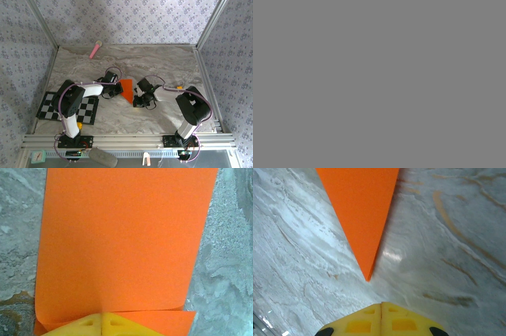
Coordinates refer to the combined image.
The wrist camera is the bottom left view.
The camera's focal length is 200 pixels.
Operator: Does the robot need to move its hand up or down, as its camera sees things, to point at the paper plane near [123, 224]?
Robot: up
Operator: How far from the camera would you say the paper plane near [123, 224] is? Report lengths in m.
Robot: 0.087
